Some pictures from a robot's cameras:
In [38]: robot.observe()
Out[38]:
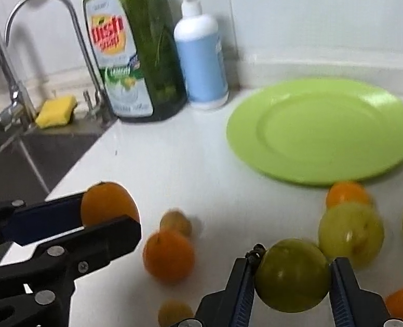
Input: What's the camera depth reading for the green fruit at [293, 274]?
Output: I'd say 0.103 m.
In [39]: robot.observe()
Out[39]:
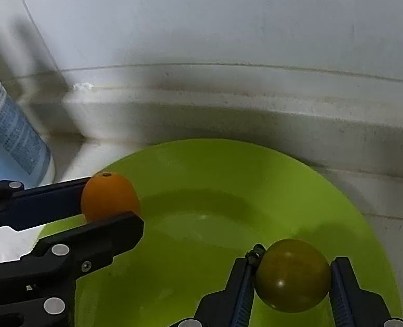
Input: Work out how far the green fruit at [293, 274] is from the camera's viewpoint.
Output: Roughly 0.100 m.
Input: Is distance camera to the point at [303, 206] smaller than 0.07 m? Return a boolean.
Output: false
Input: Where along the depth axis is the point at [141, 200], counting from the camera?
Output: 0.198 m or so.
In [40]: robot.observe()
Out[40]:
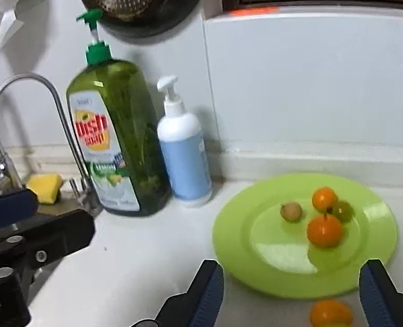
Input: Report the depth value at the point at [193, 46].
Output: It's about 0.442 m away.
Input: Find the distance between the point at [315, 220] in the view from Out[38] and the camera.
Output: The point at [315, 220] in the view from Out[38] sits about 0.261 m away.
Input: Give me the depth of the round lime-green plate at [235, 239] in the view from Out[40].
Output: The camera is 0.373 m from the round lime-green plate at [235, 239] in the view from Out[40].
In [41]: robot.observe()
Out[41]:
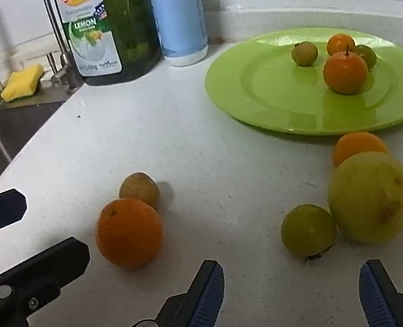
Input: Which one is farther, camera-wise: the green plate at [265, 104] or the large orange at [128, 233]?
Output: The green plate, by depth.
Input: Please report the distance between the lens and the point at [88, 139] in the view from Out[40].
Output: Roughly 0.426 m from the viewpoint.
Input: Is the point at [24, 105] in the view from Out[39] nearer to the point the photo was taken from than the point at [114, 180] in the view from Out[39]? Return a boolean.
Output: false
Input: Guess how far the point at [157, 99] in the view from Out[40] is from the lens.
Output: Roughly 0.506 m.
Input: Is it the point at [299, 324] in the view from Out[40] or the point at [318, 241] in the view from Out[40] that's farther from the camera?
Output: It's the point at [318, 241] in the view from Out[40].
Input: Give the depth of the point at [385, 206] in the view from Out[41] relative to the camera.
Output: Close to 0.131 m.
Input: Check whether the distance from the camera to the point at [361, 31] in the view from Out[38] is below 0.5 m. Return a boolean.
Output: true
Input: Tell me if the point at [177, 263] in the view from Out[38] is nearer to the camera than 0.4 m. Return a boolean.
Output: true
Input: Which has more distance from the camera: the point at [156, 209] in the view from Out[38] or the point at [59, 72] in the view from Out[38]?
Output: The point at [59, 72] in the view from Out[38] is deeper.
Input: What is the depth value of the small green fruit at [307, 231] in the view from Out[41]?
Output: Estimated at 0.153 m.
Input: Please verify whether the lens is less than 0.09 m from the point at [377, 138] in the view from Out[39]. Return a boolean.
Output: false
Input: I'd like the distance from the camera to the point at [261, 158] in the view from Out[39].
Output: The camera is 0.182 m from the point at [261, 158] in the view from Out[39].
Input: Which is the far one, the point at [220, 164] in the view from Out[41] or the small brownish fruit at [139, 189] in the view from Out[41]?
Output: That would be the point at [220, 164] in the view from Out[41].
